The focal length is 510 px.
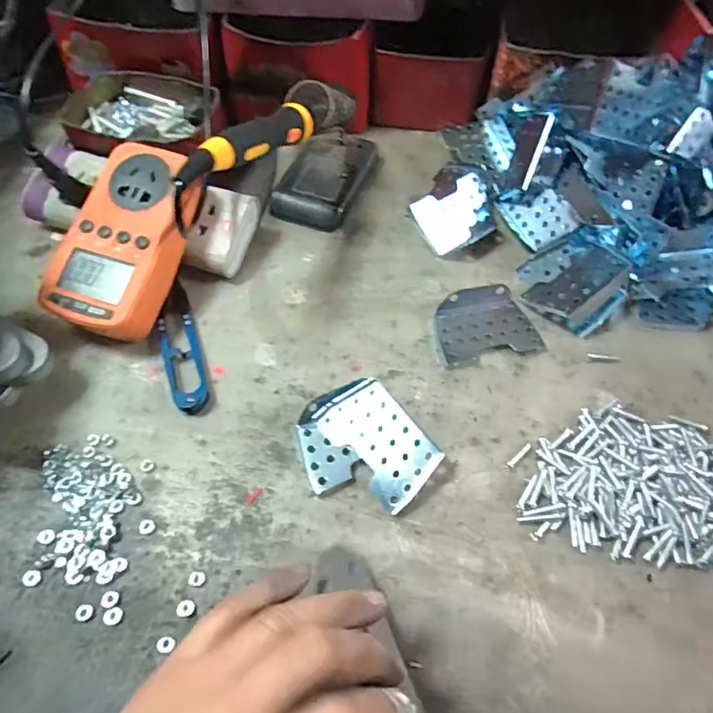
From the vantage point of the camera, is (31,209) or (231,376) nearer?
(231,376)

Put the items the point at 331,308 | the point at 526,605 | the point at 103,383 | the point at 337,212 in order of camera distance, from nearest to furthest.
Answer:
1. the point at 526,605
2. the point at 103,383
3. the point at 331,308
4. the point at 337,212

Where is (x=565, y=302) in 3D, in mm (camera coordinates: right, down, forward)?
(147, -38, 362)

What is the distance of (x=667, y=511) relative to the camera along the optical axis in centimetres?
28.0

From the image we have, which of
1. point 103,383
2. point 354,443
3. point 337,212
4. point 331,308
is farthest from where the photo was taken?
point 337,212

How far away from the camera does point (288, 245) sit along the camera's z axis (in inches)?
15.85

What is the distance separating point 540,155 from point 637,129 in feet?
0.244

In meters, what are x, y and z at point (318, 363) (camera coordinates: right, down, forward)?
(-0.025, 0.005, 0.342)

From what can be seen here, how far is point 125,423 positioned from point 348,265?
19.2 cm

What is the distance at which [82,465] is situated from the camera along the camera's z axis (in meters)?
0.294

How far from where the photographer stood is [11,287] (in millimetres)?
374

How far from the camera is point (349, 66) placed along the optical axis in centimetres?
44.1

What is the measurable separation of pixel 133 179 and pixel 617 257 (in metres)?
0.336

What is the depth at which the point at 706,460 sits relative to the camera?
29.6 centimetres

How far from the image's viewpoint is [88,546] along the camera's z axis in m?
0.268

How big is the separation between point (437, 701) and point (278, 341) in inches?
8.78

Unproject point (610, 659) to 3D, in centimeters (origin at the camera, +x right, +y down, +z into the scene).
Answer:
(12.3, 14.6, 24.9)

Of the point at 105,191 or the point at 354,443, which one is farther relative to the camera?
the point at 105,191

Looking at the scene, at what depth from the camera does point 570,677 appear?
24.5 centimetres

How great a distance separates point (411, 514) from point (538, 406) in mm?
110

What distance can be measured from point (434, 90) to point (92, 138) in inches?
11.54

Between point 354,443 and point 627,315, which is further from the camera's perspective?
point 627,315

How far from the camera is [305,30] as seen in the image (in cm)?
44.4
